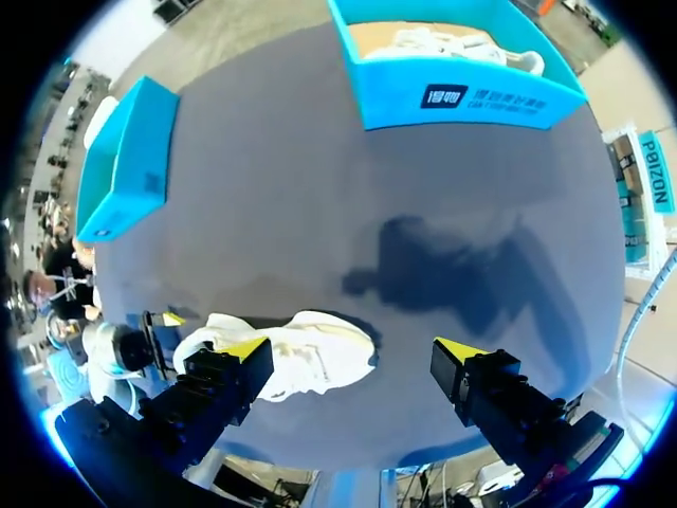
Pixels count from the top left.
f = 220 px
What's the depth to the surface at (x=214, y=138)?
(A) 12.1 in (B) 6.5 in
(A)
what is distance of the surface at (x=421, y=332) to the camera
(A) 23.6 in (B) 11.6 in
(B)
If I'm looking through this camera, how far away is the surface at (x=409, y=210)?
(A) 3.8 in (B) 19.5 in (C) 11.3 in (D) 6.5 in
(C)
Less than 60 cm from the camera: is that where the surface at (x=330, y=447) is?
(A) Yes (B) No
(A)
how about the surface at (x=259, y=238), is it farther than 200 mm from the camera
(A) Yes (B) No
(A)
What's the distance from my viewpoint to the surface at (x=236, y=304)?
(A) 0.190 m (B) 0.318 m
(B)
